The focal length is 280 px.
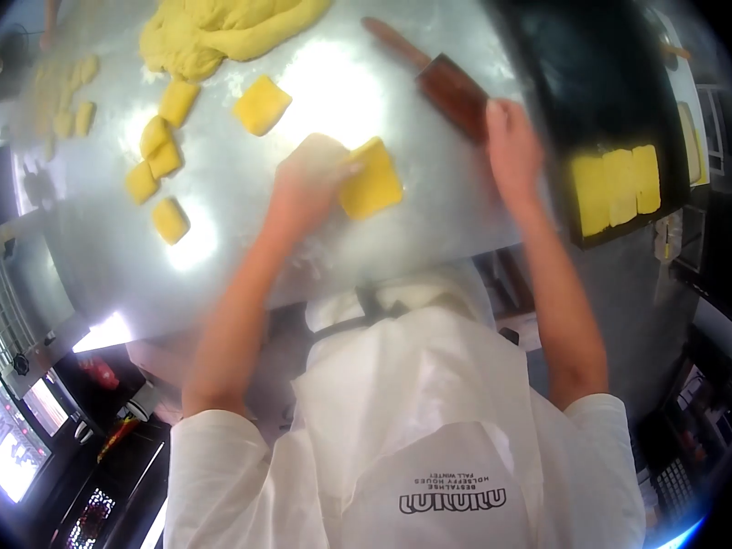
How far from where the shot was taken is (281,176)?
0.28 meters

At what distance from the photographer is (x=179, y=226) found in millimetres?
409

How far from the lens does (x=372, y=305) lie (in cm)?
37.7

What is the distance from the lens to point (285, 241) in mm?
290

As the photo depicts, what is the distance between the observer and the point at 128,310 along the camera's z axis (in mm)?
777
